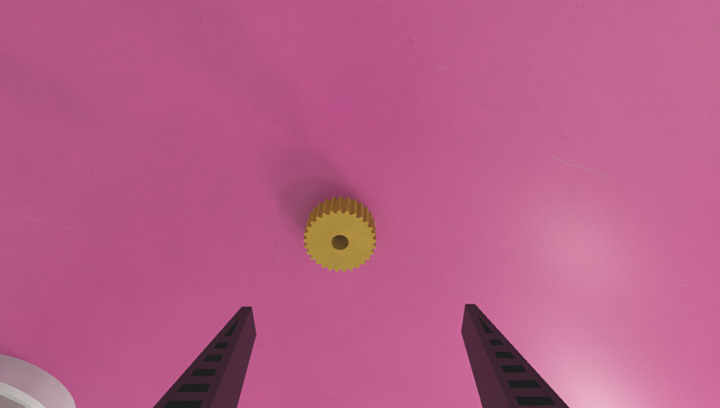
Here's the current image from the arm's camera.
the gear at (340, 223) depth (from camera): 19.2 centimetres
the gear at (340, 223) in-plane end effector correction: 0.8 centimetres to the left and 1.0 centimetres up
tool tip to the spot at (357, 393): 15.4 centimetres
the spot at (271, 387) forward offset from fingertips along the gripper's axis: 7.3 centimetres
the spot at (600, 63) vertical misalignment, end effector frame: 8.3 centimetres up
